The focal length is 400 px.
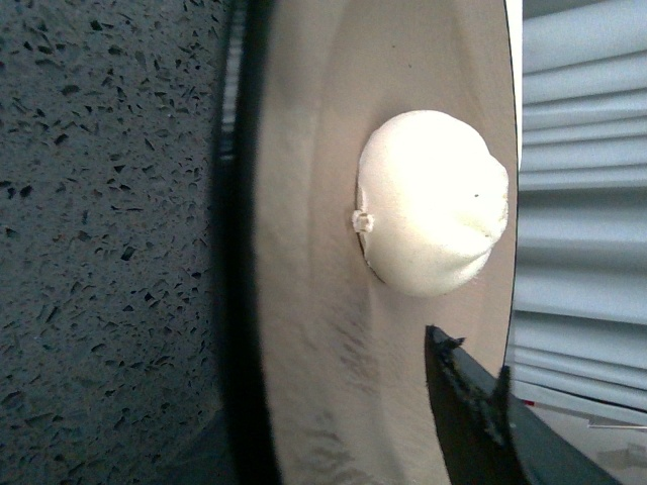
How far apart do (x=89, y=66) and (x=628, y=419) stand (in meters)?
0.723

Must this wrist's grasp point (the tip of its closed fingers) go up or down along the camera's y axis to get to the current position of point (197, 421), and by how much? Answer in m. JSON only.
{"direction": "down", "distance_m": 0.022}

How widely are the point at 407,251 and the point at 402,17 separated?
0.077 m

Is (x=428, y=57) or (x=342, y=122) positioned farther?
(x=428, y=57)

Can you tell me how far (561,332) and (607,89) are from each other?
13.14 inches

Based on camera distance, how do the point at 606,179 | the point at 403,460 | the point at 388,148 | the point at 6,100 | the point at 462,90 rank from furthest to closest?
1. the point at 606,179
2. the point at 462,90
3. the point at 403,460
4. the point at 388,148
5. the point at 6,100

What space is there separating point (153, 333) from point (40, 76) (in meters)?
0.055

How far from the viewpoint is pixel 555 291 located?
1.866 ft

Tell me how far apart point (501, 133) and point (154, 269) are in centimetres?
17.8

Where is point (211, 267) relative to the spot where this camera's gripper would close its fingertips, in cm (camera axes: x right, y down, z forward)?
(-3.7, -1.7, 0.3)

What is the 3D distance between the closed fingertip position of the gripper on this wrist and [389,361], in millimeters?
49

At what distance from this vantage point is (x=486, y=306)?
203mm

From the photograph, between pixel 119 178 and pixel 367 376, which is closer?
pixel 119 178

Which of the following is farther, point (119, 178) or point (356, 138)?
point (356, 138)

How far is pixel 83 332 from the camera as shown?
0.255 ft

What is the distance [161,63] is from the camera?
0.294 ft

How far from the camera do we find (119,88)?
82 mm

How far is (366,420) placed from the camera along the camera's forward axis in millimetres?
121

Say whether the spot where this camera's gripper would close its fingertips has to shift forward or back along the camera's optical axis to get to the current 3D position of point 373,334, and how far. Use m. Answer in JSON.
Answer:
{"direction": "forward", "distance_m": 0.033}

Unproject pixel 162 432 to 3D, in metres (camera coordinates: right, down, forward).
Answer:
(-0.038, 0.043, 0.093)

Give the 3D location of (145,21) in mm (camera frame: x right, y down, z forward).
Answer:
(-39, -49, 86)

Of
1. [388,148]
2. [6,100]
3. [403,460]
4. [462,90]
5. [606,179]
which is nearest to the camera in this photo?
[6,100]

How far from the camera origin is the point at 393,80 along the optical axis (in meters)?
0.132

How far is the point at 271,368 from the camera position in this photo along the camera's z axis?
0.253 feet

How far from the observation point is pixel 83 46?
7.6 centimetres

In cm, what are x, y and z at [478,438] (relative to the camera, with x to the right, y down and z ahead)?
(2.7, 3.4, 7.1)
